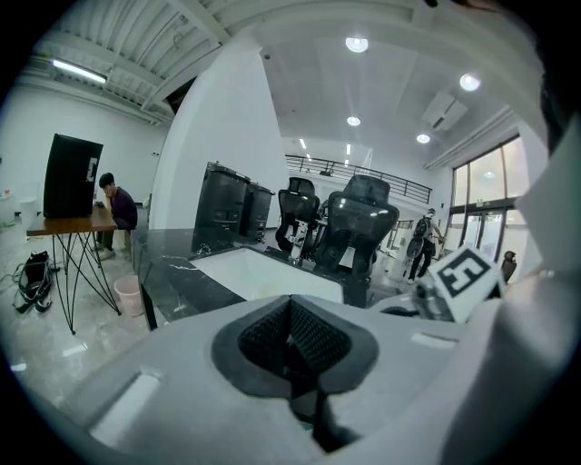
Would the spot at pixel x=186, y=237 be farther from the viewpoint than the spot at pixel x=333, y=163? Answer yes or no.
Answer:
no
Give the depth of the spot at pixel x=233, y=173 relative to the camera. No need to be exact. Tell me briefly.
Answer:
1.3 metres or so.
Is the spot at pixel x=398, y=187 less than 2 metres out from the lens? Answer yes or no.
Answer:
no
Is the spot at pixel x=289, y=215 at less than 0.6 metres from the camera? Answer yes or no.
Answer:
no
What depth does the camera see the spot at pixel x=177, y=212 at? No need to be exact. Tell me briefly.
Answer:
Depth: 0.8 metres.
